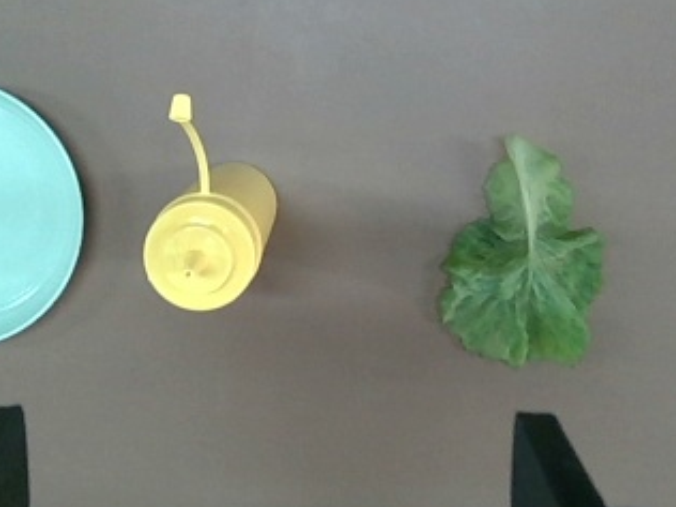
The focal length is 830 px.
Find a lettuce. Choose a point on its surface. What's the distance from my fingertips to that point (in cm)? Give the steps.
Where the fingertips would meet: at (277, 433), depth ≈ 16.4 cm
Lettuce: at (523, 270), depth ≈ 59.1 cm
Forward = object depth - fingertip depth = 59.1 - 16.4 = 42.7 cm
Right of the fingertips ≈ 14.7 cm
Down from the fingertips ≈ 3.9 cm
Straight-line distance = sqrt(forward^2 + right^2 + down^2) = sqrt(42.7^2 + 14.7^2 + 3.9^2) = 45.3 cm
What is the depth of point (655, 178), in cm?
60.5
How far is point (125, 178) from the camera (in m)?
0.61
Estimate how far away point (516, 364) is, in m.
0.61
